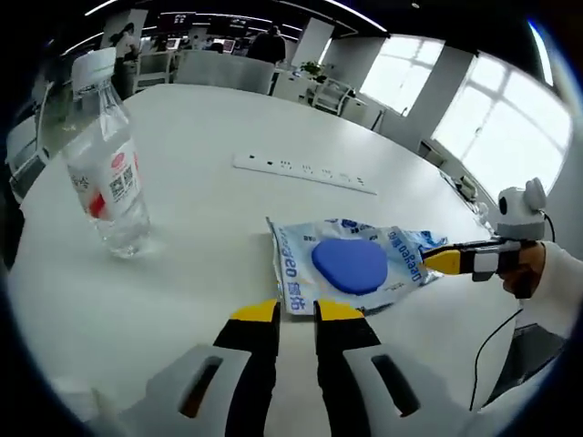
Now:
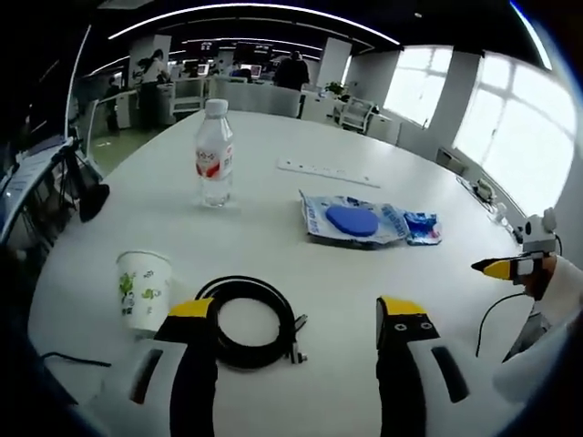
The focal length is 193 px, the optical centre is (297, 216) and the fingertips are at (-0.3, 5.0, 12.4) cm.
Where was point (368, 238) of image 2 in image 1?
[378, 298]
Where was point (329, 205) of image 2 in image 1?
[316, 239]
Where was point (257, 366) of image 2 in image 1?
out of view
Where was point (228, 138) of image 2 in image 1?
[110, 138]
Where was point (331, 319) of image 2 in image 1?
out of view
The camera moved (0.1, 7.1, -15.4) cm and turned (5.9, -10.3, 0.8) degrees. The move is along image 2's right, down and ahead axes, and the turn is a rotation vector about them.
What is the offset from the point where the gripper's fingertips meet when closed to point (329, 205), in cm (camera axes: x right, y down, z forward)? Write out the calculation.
Match in image 1: (316, 239)
Lens distortion: small
Corrected for the turn = (316, 239) rotated by (-5.9, 10.3, -0.8) degrees = (353, 260)
Parallax in y = 260 - 205 = 55 px
Pixels from centre = 260 - 216 = 44 px
Depth = (focal length * move down - pixels from centre * move ahead) / parallax = (193 * 7.1 - 44 * (-15.4)) / 55 = (1370.3 - (-677.6)) / 55 = 2047.9 / 55 = 37.2 cm
Right of the camera ~ 6.2 cm
Down from the camera ~ -2.3 cm
Offset = (right, down, depth) - fingertips = (6.2, -2.3, 37.2) - (-0.3, 5.0, 12.4) = (6.5, -7.3, 24.8) cm
Between the fingers? no
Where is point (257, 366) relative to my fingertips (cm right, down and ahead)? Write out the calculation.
Match in image 1: out of view, so can't triangulate
Estimated depth ~ 13.7 cm
Right of the camera ~ -3.8 cm
Down from the camera ~ 14.0 cm
Offset = (right, down, depth) - fingertips = (-3.8, 14.0, 13.7) - (-0.3, 5.0, 12.4) = (-3.5, 9.0, 1.3) cm
Between the fingers? no
